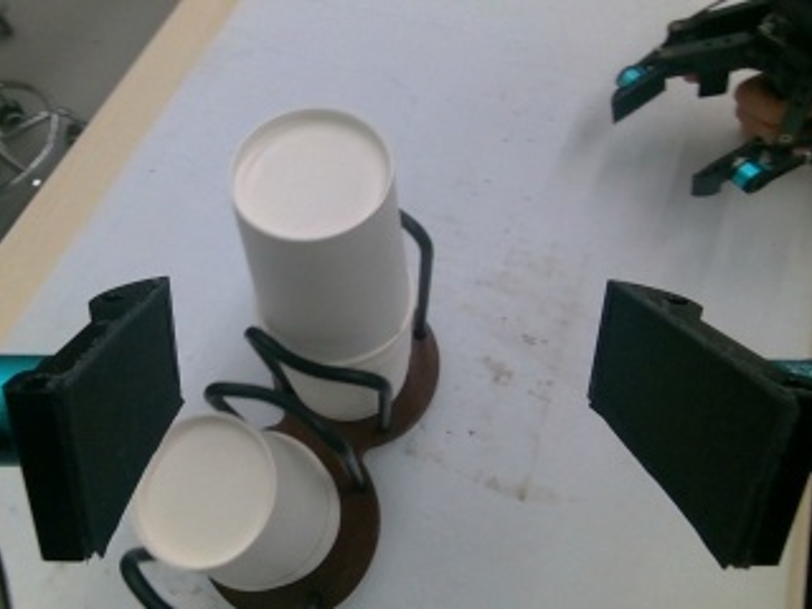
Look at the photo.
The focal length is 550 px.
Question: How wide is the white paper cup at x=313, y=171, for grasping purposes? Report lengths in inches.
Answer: 2.2

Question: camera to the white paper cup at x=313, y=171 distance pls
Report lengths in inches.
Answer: 7.5

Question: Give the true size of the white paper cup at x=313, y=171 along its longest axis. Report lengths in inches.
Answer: 4.0

